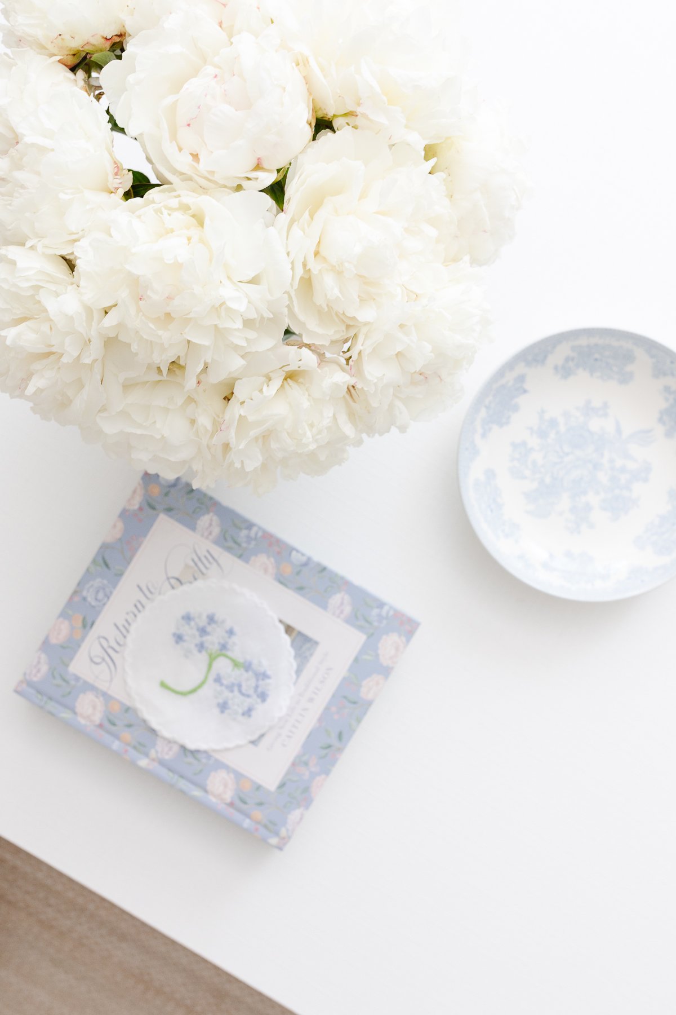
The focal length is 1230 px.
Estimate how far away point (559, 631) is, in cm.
108.1
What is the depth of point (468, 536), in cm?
107.7
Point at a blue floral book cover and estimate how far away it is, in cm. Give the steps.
Location: (305, 612)
Edges: (83, 576), (357, 728)
Span in the image = sqrt((357 - 83)^2 + (728 - 576)^2) = 313 px
Actual span: about 26.5 cm
Distance = focal length * actual span / span in the image = 1230 * 26.5 / 313 = 104.1 cm
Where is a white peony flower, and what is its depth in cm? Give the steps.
Location: (362, 233)
Edges: (336, 341), (382, 140)
Span in the image = sqrt((382 - 336)^2 + (341 - 140)^2) = 206 px
Actual span: about 11.9 cm
Distance = focal length * actual span / span in the image = 1230 * 11.9 / 206 = 71.1 cm
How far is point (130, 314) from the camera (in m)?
0.686
